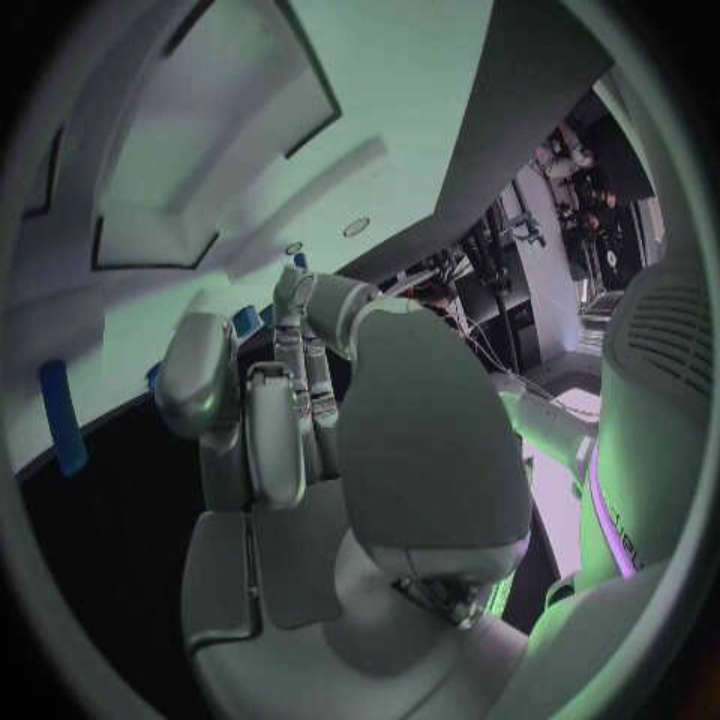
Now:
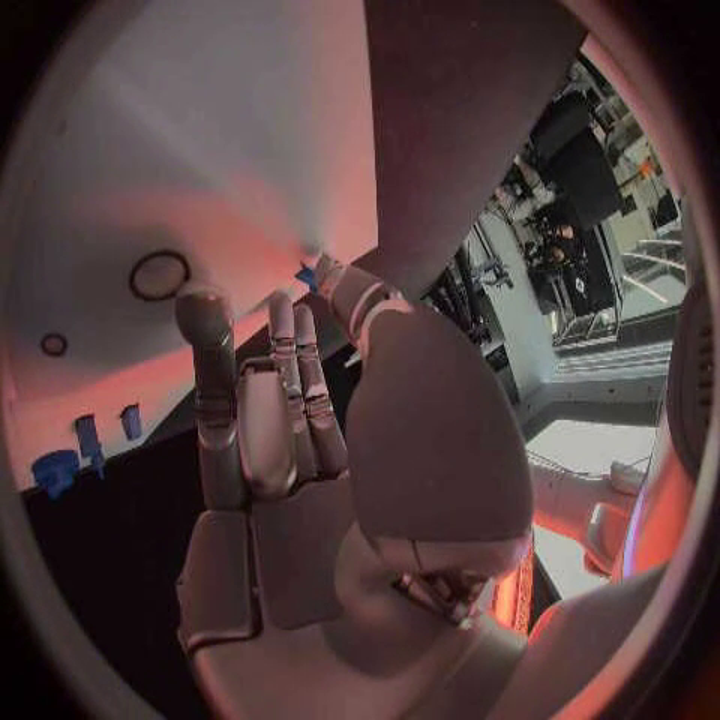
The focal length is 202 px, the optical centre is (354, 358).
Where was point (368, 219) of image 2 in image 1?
[430, 205]
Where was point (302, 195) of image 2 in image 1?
[409, 201]
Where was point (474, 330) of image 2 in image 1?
[497, 280]
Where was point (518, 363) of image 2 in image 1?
[542, 324]
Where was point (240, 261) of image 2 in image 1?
[376, 224]
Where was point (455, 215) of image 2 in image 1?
[481, 195]
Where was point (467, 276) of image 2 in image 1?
[495, 230]
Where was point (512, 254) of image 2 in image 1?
[546, 212]
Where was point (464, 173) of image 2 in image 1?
[486, 177]
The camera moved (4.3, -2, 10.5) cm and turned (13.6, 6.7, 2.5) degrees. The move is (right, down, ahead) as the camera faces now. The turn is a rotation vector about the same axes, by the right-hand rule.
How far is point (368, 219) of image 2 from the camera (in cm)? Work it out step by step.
In image 1: (430, 205)
Lens distortion: too large to triangulate
Depth ≈ 10.4 cm
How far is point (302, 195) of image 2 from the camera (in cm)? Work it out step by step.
In image 1: (409, 201)
Lens distortion: too large to triangulate
Depth ≈ 6.4 cm
